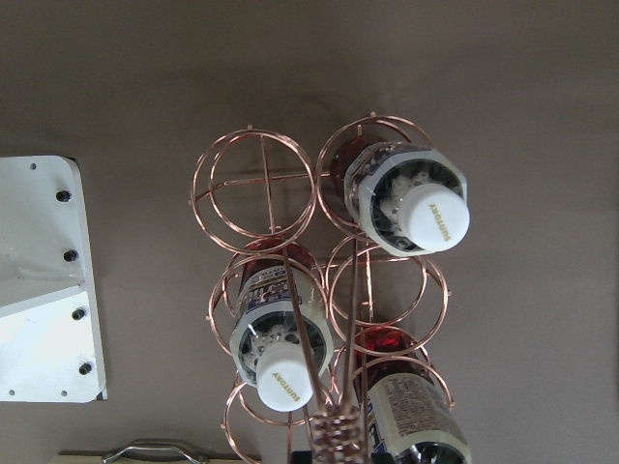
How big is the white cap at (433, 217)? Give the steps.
Physical size: about 3.8 cm
Edge pixels: (401, 201), (465, 233)
Apparent size = sqrt((465 - 401)^2 + (233 - 201)^2) = 72 px
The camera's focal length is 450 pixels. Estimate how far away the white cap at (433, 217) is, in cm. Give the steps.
Depth = focal length * physical size / apparent size = 450 * 3.8 / 72 = 23.8 cm
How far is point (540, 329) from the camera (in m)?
0.45
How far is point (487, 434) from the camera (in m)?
0.47
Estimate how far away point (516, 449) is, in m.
0.47
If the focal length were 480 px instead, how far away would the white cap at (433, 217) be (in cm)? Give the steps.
Depth = focal length * physical size / apparent size = 480 * 3.8 / 72 = 25.3 cm
